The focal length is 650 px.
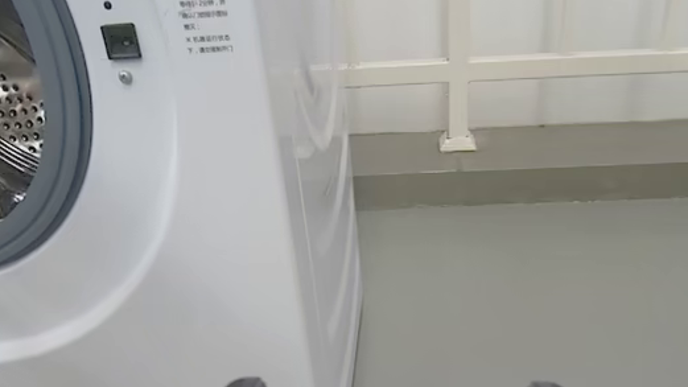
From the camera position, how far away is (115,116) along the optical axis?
45.5 centimetres

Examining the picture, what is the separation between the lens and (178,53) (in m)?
0.416

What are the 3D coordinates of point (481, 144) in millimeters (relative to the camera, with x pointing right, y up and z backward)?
(271, 95, -1323)

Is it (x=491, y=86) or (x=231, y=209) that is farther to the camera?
(x=491, y=86)

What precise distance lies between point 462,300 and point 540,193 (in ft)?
1.224

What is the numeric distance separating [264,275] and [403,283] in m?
0.544

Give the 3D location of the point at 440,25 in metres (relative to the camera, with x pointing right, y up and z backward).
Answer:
(0.173, 0.299, -1.231)

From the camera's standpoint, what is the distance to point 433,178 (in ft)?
3.996

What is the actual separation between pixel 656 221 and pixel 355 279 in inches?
22.89

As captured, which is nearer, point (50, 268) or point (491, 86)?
point (50, 268)

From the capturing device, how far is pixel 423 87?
1310 millimetres

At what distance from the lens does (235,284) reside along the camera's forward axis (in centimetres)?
48.1

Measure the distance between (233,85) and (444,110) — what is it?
0.949 meters

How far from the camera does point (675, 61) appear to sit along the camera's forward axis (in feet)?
3.938

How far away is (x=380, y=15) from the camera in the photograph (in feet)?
4.051

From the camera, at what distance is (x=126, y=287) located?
497 mm

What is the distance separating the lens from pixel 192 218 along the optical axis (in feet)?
1.517

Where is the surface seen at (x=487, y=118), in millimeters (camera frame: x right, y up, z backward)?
(295, 153, -1379)

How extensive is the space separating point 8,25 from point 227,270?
0.398m

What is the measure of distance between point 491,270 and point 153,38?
71.2 centimetres
